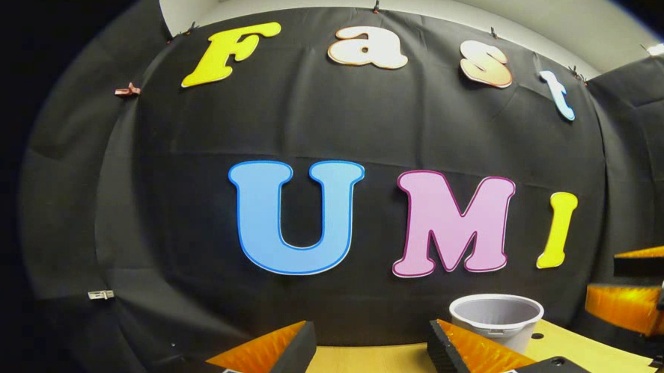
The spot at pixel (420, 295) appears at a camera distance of 49.7 centimeters.
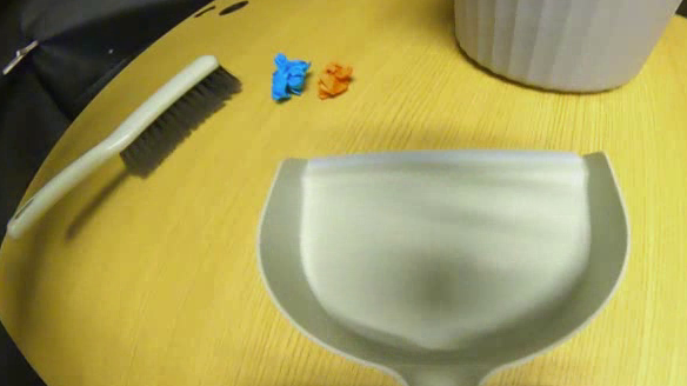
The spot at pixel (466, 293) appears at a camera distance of 20.6 centimeters.
